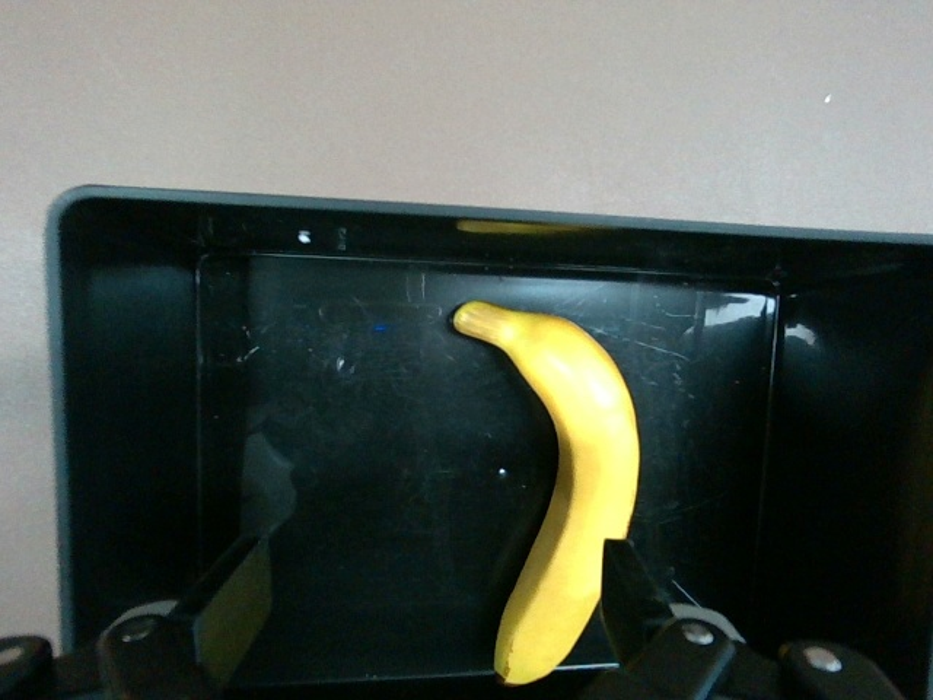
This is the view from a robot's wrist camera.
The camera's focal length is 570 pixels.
Question: if the gripper shifts left, is it moving toward the box @ (267, 372)?
Answer: yes

Question: Name the horizontal direction in the image that the banana @ (578, 382) should be moved to align with the gripper.
Answer: left

Question: would the gripper's fingertips end up short of the box @ (267, 372) after going 17cm forward?
Answer: no

